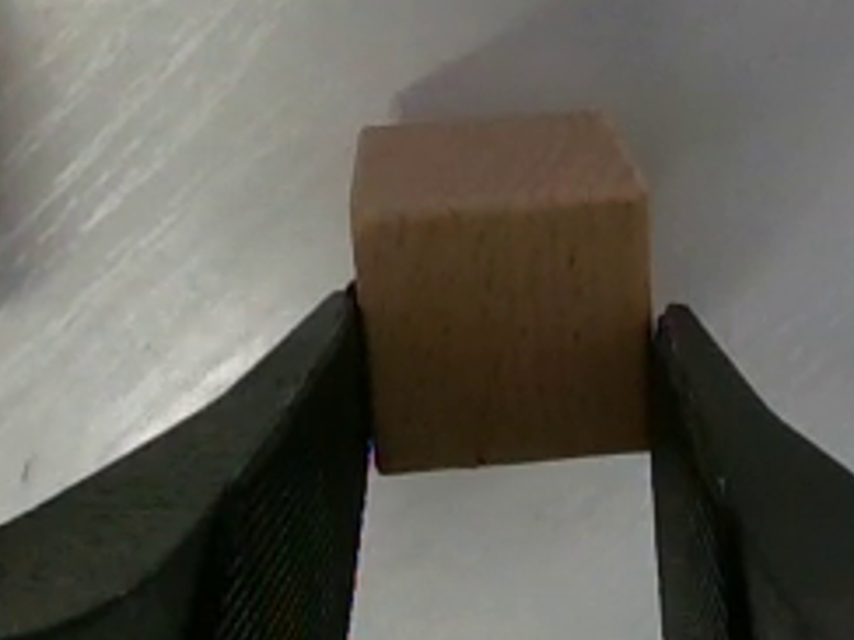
(1) How far does the tan cube at column 505, row 225 lie from the point of view of this shot (mm)?
Solution: 135 mm
(2) Is the tan cube at column 505, row 225 small enough across to fit a 41 mm opening? True or false?
Solution: true
